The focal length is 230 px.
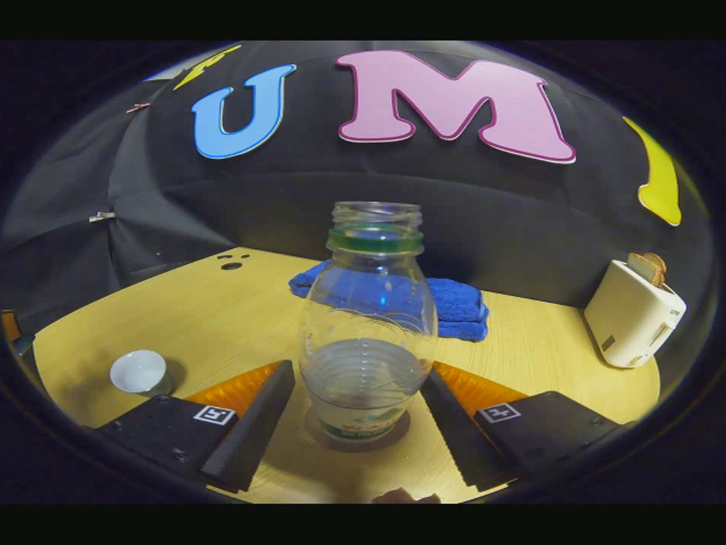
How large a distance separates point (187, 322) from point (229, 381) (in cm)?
27.1

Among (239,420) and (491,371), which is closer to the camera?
(239,420)

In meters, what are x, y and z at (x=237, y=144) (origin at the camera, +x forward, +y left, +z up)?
(0.381, 0.288, 0.355)

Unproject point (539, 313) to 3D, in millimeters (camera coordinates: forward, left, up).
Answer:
(346, -363, -83)

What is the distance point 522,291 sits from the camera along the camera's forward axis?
0.41m

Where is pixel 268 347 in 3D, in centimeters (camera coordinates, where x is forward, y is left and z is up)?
(25.6, 11.8, -10.5)

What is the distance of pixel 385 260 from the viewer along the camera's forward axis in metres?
0.09

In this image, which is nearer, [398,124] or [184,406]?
[184,406]

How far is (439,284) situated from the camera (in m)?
0.41

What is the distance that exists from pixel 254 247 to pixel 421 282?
2.050ft

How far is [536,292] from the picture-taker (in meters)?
0.39

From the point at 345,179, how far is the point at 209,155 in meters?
0.40

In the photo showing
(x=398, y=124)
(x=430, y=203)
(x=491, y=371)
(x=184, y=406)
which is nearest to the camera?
(x=184, y=406)

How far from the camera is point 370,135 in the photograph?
1.065ft

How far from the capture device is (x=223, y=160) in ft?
1.40

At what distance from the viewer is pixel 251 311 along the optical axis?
1.070 ft

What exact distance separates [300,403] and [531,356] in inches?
12.27

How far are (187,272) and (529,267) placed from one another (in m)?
0.78

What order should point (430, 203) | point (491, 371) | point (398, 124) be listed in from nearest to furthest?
point (491, 371)
point (398, 124)
point (430, 203)

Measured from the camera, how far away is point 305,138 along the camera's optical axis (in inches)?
14.10

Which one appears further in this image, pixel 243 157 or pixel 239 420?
pixel 243 157

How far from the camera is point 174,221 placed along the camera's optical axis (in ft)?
1.66

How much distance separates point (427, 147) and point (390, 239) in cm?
33.2
